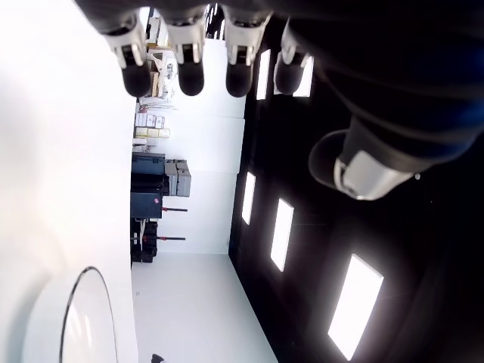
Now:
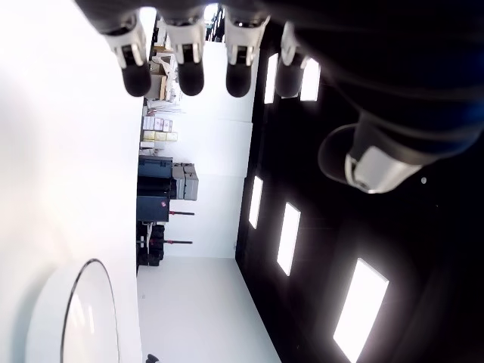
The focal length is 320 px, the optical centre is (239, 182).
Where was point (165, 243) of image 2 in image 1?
[158, 239]
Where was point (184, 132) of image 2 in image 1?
[177, 129]
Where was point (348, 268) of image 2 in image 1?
[342, 264]
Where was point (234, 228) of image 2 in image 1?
[226, 224]
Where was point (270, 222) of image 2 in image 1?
[263, 218]
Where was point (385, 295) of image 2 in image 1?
[380, 290]
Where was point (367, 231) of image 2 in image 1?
[361, 227]
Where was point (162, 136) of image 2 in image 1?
[155, 133]
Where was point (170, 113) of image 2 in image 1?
[162, 110]
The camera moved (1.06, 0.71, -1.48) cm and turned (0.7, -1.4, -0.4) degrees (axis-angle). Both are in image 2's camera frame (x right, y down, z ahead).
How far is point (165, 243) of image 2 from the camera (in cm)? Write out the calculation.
Same point in image 1: (158, 239)
Lens distortion: small
With the camera's turn undone = (158, 239) rotated by (-0.7, 1.4, 0.4) degrees = (166, 242)
Parallax in x = 166 − 165 = 1 px, too small to triangulate
Depth by eye ≈ 818.8 cm
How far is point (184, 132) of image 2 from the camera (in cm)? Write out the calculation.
Same point in image 1: (177, 129)
Lens distortion: small
With the camera's turn undone = (177, 129) rotated by (-0.7, 1.4, 0.4) degrees = (186, 133)
Parallax in x = 186 − 184 = 2 px, too small to triangulate
Depth by eye ≈ 757.5 cm
